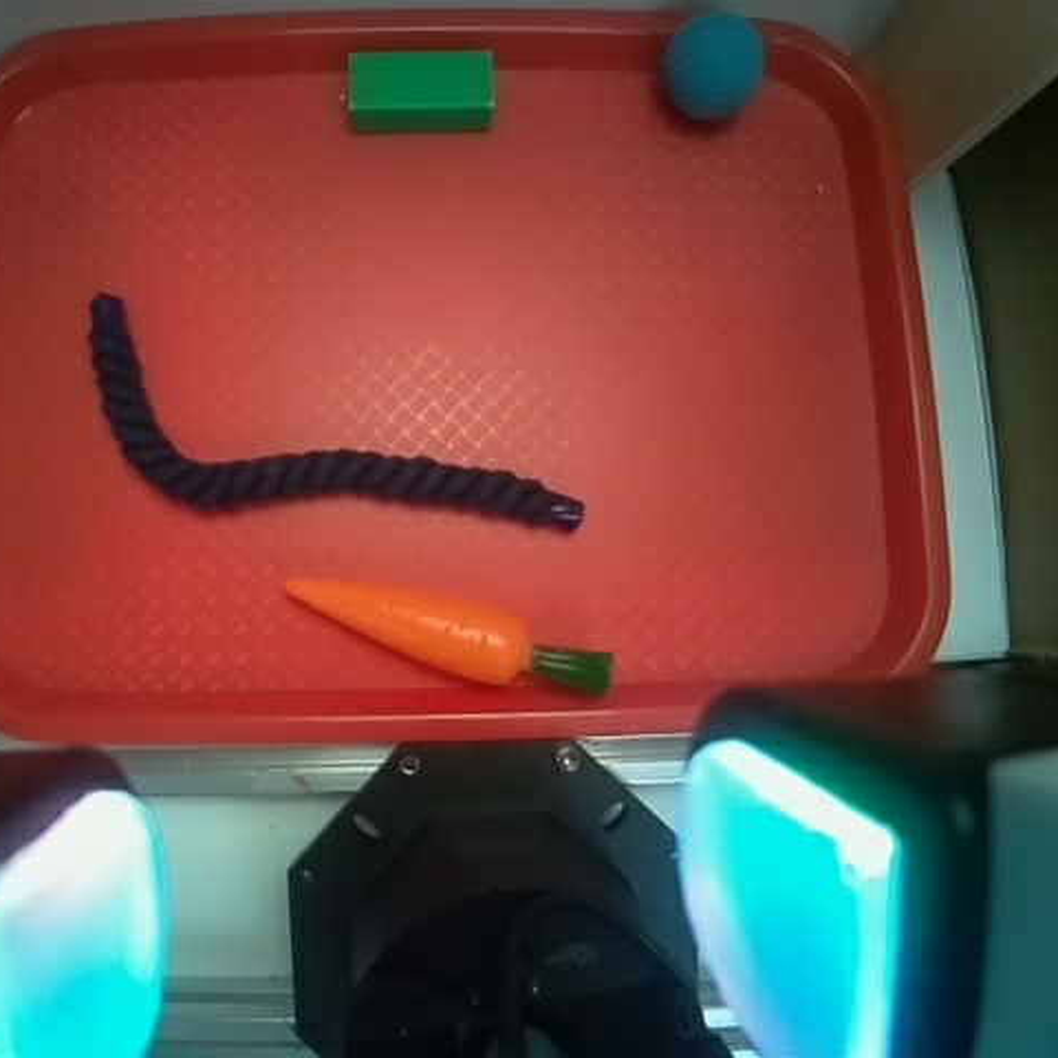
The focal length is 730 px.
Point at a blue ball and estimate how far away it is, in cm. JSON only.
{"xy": [713, 60], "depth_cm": 28.5}
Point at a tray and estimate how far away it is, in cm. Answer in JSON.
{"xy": [419, 688], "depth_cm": 28.5}
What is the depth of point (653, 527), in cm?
29.8
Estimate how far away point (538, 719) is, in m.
0.275
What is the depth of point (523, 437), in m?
0.299
